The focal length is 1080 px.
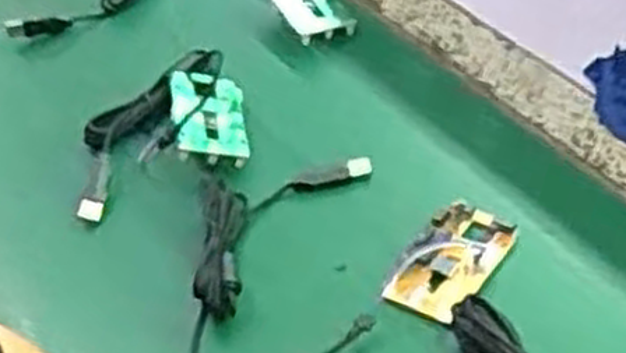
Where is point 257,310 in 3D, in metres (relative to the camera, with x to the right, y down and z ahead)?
(-0.029, 0.072, 0.582)

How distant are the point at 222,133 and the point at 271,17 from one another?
0.451 feet

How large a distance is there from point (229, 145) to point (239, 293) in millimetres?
126

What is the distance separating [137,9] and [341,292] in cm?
35.2

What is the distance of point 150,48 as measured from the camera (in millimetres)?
813

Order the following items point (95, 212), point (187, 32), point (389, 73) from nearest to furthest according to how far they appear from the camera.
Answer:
1. point (95, 212)
2. point (389, 73)
3. point (187, 32)

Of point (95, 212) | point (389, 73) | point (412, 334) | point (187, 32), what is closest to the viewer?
point (412, 334)

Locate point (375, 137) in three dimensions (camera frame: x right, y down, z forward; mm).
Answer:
(39, -24, 674)

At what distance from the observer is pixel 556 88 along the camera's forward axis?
68.8 centimetres

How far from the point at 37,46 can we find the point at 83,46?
37 mm

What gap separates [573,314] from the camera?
568 millimetres

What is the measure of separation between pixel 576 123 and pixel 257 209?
20.3 cm

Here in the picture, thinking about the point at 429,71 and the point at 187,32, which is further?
the point at 187,32

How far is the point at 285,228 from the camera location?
63.4cm

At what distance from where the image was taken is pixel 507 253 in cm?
58.5

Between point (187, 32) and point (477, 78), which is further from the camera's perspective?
point (187, 32)

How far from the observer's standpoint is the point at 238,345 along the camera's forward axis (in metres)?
0.566

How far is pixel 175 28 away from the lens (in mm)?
816

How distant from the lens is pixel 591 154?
25.03 inches

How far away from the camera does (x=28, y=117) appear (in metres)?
0.797

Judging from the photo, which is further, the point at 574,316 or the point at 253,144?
the point at 253,144

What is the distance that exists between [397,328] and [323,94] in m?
0.219

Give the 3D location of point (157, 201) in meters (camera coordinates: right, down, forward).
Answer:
(-0.096, 0.015, 0.675)
